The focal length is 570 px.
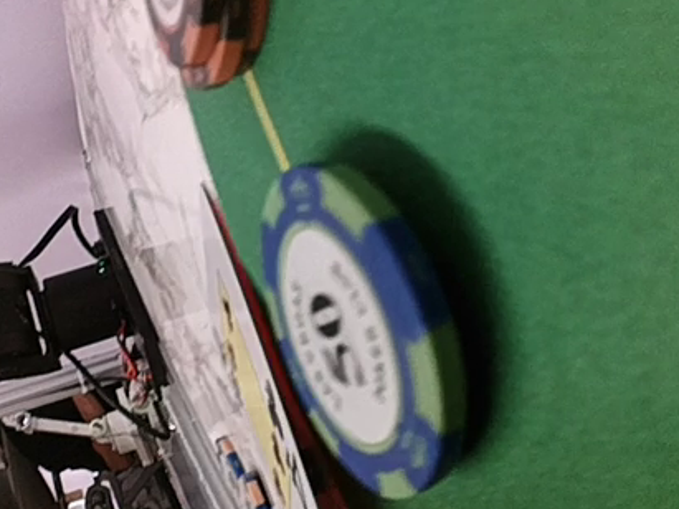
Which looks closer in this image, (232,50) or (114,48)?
(232,50)

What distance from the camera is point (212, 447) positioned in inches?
9.89

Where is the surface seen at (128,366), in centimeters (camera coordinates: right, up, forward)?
(-15.7, -8.2, 39.8)

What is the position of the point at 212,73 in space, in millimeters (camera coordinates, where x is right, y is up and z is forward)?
(-18, 26, 78)

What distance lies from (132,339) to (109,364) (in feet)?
0.55

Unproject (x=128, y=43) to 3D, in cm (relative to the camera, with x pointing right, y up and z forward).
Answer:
(-7.4, 7.5, 18.2)

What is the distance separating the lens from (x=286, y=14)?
0.07m

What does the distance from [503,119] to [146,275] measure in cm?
28.1

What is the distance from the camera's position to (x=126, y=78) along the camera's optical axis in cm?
19.9

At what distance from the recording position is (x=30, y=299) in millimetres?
397

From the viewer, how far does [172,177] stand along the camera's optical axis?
0.17 m

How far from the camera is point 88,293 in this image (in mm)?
407

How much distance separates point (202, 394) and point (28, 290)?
24.7 cm

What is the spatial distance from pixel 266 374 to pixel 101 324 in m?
0.35

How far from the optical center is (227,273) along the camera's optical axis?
0.13m

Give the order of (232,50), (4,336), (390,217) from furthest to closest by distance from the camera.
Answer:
(4,336), (232,50), (390,217)

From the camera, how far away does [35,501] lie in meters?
3.23

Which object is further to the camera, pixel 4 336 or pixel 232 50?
pixel 4 336

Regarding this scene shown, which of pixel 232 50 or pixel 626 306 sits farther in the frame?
pixel 232 50

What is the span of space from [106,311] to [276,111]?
0.38 m

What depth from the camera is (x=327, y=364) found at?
0.222 feet

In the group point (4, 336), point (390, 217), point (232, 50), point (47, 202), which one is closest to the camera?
point (390, 217)
